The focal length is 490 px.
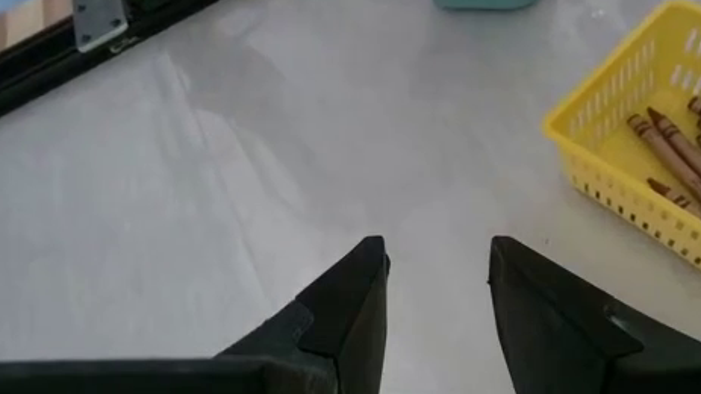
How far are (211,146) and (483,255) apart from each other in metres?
0.225

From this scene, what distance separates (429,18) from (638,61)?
17.8 centimetres

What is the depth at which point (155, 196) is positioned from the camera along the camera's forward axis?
375 mm

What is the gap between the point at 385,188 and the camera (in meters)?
0.316

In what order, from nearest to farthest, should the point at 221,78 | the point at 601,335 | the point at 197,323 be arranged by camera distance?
the point at 601,335, the point at 197,323, the point at 221,78

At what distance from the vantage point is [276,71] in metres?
0.408

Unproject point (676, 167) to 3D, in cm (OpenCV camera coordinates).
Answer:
(17.6, -1.6, 25.0)

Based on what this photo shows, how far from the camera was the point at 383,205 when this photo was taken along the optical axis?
0.310 metres

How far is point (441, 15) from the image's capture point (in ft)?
1.265

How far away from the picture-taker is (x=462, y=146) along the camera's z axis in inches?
12.39

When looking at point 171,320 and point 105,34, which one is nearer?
point 171,320

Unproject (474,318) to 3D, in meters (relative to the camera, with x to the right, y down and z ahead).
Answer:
(0.066, 0.064, 0.256)

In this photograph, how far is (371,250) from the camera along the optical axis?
0.326 ft

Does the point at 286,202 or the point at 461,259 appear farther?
the point at 286,202

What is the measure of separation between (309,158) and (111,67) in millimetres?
259

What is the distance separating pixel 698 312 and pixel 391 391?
15.5cm

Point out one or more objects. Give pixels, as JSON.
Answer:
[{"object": "yellow tray", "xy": [630, 171]}]

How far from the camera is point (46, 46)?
1.666ft
